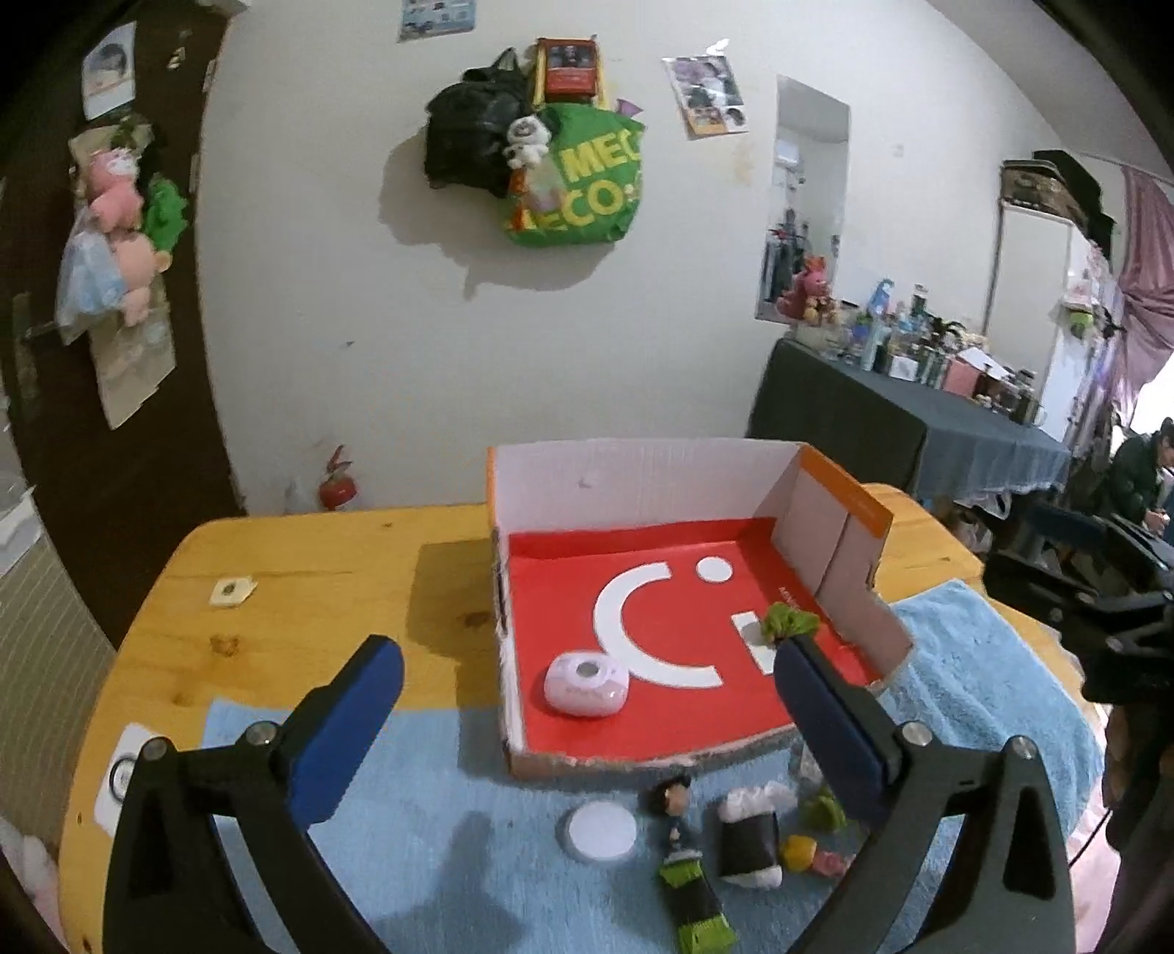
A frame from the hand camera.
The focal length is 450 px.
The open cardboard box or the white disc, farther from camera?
The open cardboard box.
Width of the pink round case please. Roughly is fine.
2 in.
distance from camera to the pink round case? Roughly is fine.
10 in.
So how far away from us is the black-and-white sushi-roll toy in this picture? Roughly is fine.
7 in.
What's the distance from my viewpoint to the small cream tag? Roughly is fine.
12 in.
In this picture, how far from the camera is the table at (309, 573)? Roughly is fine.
14 in.
